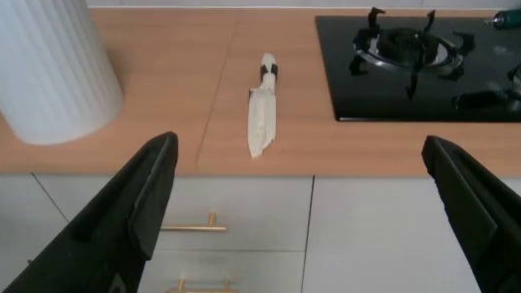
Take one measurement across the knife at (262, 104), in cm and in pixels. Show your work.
Physical span ~ 3.9 cm
Edges: (249, 104), (275, 105)
Span in the image = sqrt((275 - 249)**2 + (105 - 104)**2) = 26 px
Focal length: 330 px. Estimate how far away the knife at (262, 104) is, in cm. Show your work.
Depth = focal length * physical span / span in the image = 330 * 3.9 / 26 = 49.5 cm
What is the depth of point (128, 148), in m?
0.44
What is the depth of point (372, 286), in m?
0.73
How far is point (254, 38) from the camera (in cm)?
71.2
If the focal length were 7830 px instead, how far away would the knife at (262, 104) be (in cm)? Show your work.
Depth = focal length * physical span / span in the image = 7830 * 3.9 / 26 = 1174.5 cm
